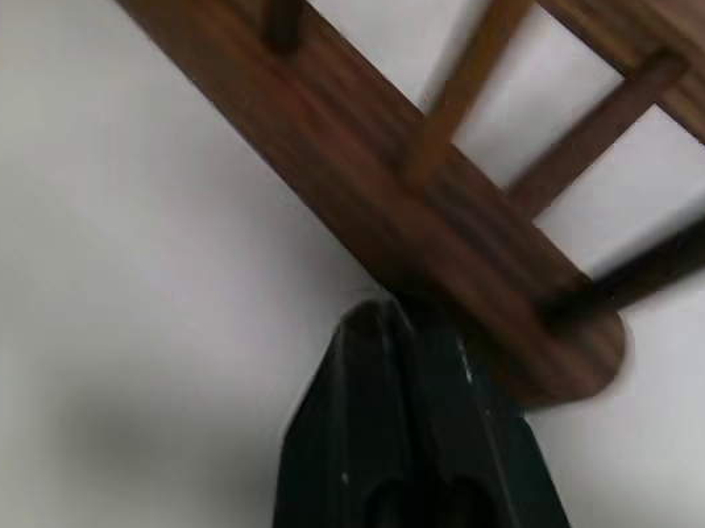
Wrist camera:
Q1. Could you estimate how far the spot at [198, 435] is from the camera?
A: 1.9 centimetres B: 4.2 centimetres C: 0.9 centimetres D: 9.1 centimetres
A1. D

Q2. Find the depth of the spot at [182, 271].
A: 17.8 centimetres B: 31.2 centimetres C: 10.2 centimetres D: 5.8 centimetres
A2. C

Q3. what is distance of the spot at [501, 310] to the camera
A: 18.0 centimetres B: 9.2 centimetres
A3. B

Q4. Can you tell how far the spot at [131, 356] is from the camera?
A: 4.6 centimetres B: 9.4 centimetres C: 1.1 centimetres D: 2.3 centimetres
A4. B

